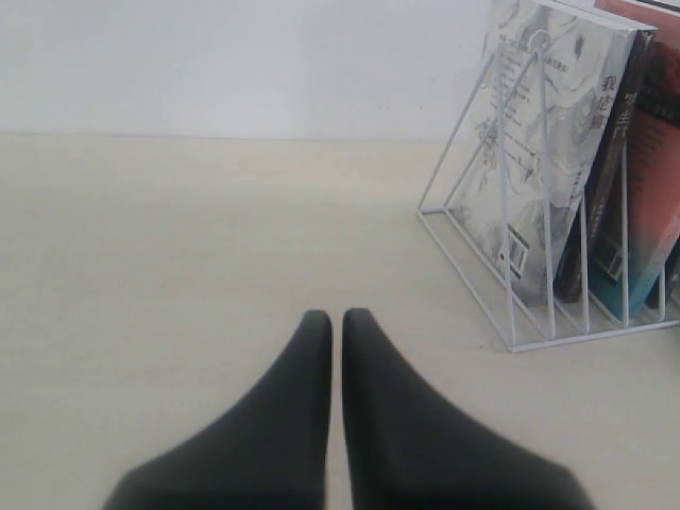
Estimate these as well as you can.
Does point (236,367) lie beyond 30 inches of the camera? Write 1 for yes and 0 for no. 0
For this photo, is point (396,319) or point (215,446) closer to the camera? point (215,446)
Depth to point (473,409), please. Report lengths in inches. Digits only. 13.3
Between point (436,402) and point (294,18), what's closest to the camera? point (436,402)
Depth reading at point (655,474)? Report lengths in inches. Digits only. 11.9
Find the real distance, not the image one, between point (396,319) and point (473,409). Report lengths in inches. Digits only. 3.6
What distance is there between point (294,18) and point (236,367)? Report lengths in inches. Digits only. 16.5
